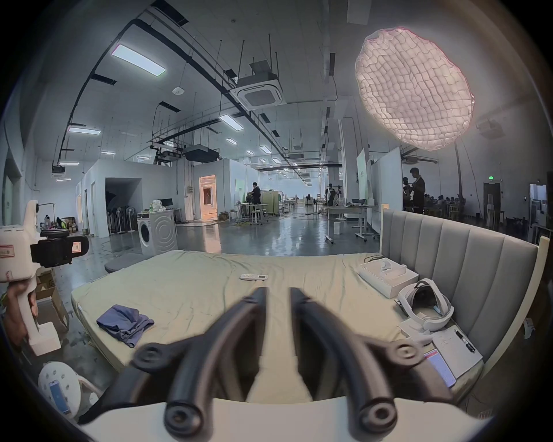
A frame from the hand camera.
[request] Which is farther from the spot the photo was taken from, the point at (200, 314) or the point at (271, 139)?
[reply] point at (271, 139)
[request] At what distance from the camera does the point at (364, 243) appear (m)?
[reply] 3.01
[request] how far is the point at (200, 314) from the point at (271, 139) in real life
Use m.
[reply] 7.86
